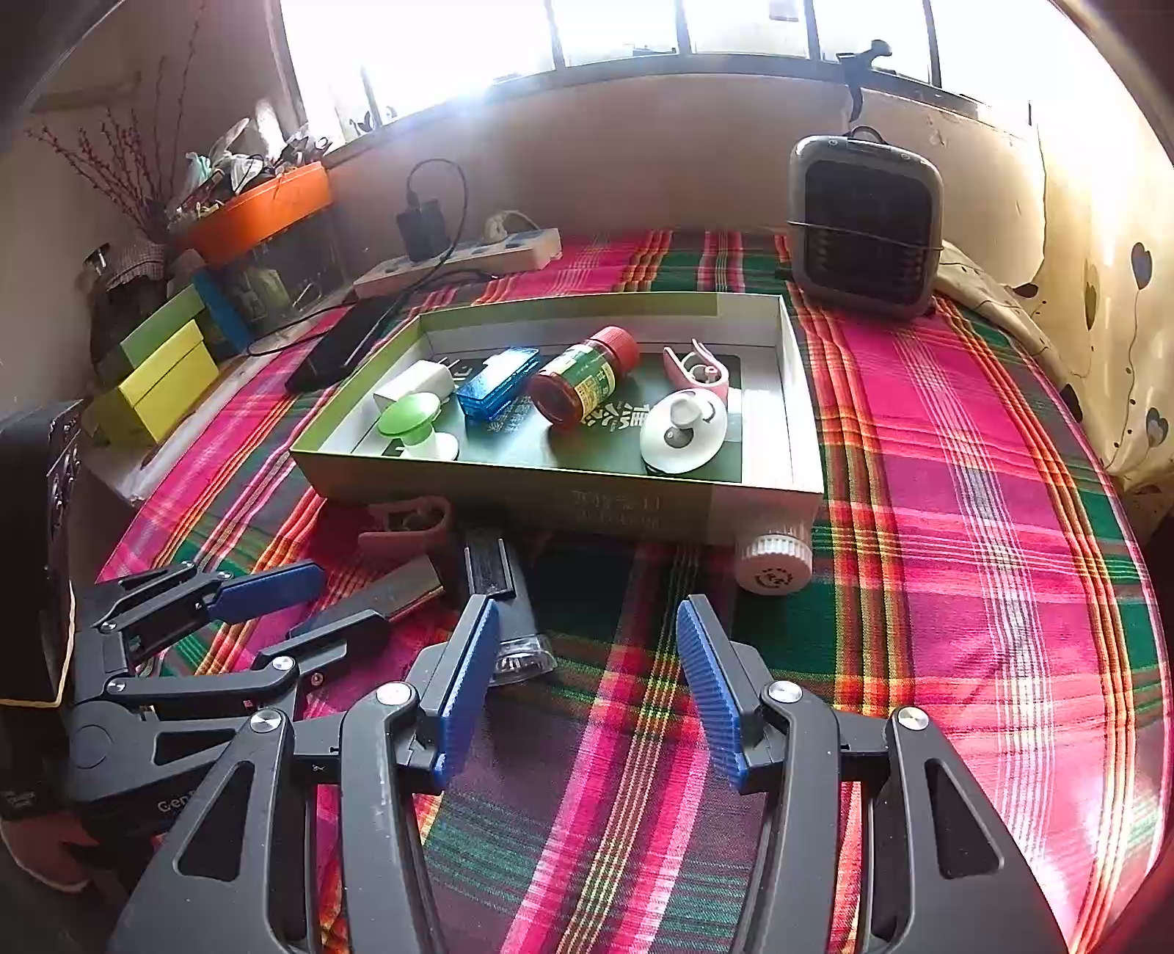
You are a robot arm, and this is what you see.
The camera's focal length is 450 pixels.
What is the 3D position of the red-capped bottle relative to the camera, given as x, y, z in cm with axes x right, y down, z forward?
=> -0.1, -5.5, 20.7
